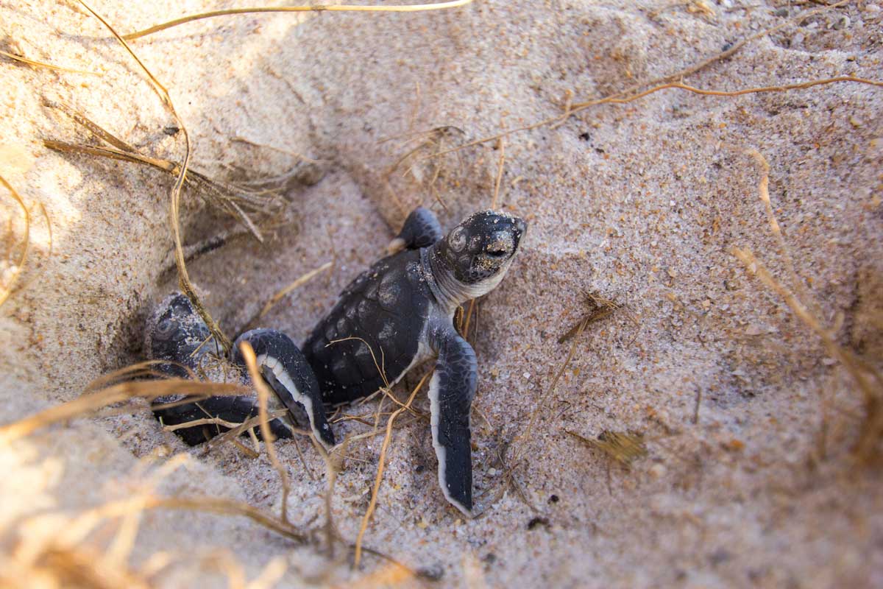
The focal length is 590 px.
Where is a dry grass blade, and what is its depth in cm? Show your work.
Location: (380, 470)
Opposite edges: (352, 565), (430, 371)
Span in pixels = √((430 − 352)² + (565 − 371)²) = 209 px
Real span ≈ 4.1 cm
Depth = focal length × real span / span in pixels = 590 × 4.1 / 209 = 11.6 cm
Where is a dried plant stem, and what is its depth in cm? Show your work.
Location: (653, 90)
Opposite edges: (424, 157), (876, 79)
Span in pixels = √((876 − 424)² + (157 − 79)²) = 459 px
Real span ≈ 12.3 cm
Depth = focal length × real span / span in pixels = 590 × 12.3 / 459 = 15.8 cm
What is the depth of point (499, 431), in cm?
13.8
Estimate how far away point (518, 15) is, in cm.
16.5
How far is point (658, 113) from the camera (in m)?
0.15
